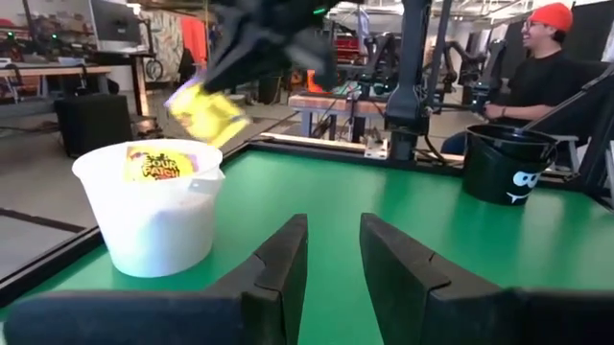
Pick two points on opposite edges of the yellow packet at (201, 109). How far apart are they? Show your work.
Physical size ≈ 6.6 cm
Edge pixels: (179, 91), (232, 136)
Size in the image = √((232 − 179)² + (136 − 91)²) = 70 px
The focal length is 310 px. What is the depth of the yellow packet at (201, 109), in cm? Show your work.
Depth = focal length × physical size ÷ size in the image = 310 × 6.6 ÷ 70 = 29.2 cm
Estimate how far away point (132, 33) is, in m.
4.085
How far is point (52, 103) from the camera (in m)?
3.216
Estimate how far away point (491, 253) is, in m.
0.402
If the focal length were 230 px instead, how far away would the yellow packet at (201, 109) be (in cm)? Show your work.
Depth = focal length × physical size ÷ size in the image = 230 × 6.6 ÷ 70 = 21.7 cm
